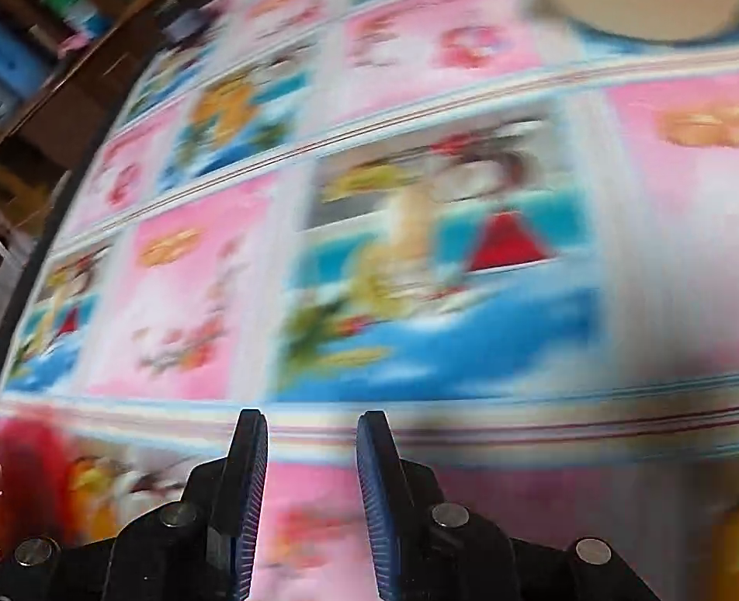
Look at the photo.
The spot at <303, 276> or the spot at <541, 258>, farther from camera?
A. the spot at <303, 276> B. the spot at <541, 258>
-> A
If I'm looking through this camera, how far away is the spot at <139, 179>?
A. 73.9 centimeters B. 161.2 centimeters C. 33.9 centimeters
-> C
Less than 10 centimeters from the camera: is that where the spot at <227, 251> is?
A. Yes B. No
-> B
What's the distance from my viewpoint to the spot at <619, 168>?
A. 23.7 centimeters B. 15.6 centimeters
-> B
